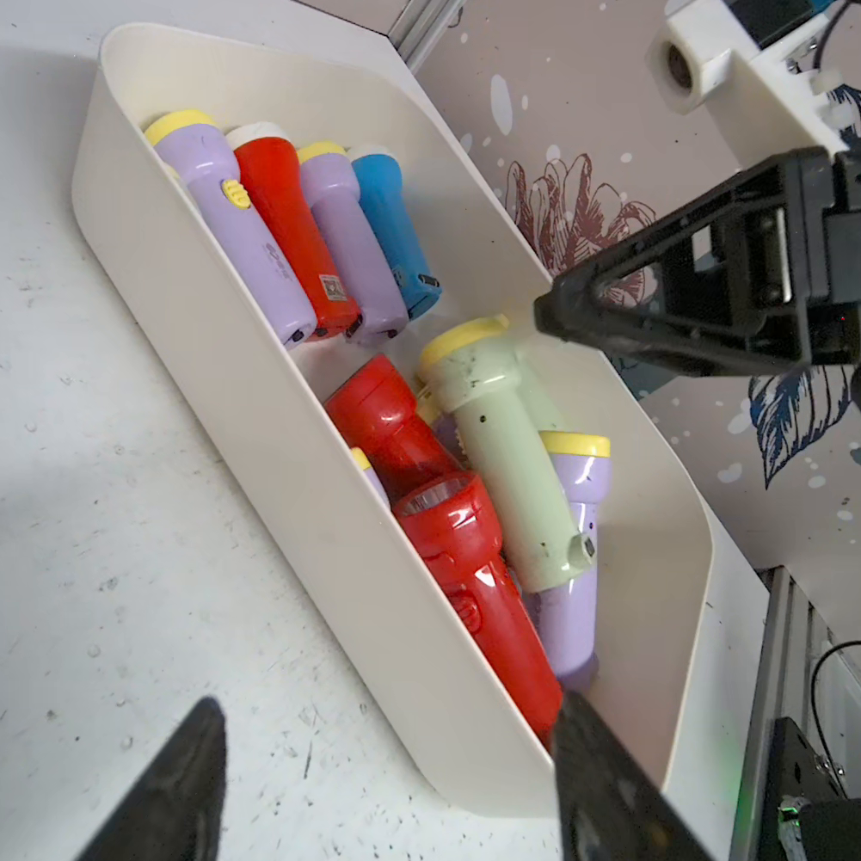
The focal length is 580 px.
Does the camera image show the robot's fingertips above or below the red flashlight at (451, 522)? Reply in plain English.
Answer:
The robot's fingertips appear below the red flashlight at (451, 522) in the camera image.
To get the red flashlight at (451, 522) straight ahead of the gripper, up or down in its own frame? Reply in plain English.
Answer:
It's down in the gripper's frame.
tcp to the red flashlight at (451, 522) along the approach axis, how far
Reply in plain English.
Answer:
About 128 mm along the axis.
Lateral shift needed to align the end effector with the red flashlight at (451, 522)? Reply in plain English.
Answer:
27 mm right, more or less.
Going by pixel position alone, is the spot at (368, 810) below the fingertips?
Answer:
Yes.
